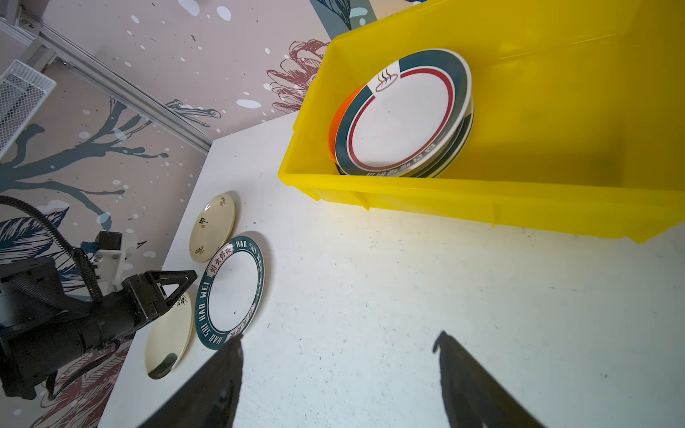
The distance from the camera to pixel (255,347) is 36.9 cm.
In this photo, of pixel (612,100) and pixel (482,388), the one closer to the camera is pixel (482,388).
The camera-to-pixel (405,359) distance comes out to 25.9 cm.
